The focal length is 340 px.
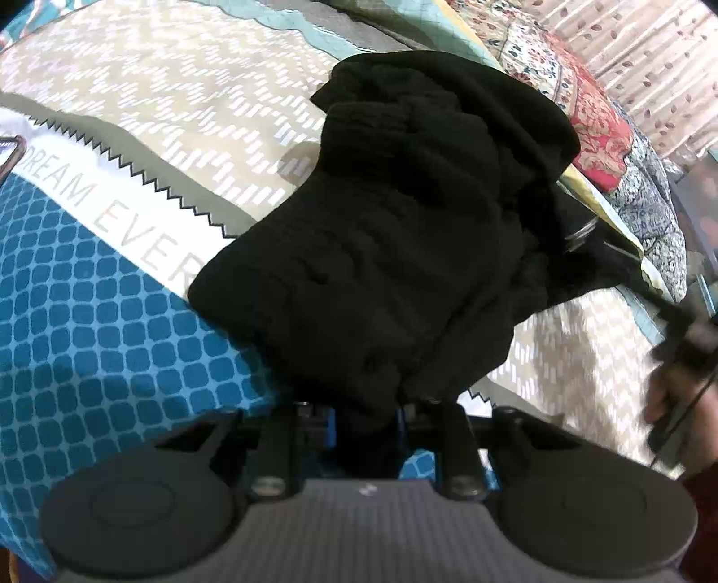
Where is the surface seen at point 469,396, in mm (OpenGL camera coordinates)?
(60, -52, -189)

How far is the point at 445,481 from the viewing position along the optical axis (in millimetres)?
61

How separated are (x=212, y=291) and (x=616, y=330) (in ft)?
1.485

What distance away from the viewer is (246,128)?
178mm

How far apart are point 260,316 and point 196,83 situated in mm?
201

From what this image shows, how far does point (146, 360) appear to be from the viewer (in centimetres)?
10.8

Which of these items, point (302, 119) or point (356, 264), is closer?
point (356, 264)

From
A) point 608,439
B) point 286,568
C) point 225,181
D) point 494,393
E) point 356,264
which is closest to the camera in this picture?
point 286,568

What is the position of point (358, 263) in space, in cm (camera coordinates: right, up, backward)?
(-0.4, 1.8, -13.4)

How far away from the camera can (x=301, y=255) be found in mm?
131

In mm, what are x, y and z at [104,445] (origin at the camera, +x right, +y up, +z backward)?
(-96, -50, -86)

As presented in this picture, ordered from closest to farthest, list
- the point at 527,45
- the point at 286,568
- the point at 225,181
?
the point at 286,568, the point at 225,181, the point at 527,45

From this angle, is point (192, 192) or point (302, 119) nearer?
point (192, 192)

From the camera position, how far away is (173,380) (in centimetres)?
11.1

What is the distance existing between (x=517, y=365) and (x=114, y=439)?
0.244 meters

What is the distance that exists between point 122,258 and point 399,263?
0.122 metres

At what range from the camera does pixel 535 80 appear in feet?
1.390

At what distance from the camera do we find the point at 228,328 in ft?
0.414

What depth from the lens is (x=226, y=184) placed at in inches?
6.17

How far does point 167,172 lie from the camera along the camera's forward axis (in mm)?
141

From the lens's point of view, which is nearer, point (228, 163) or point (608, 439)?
point (228, 163)

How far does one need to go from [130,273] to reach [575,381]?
0.334 meters

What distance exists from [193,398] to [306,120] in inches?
7.59
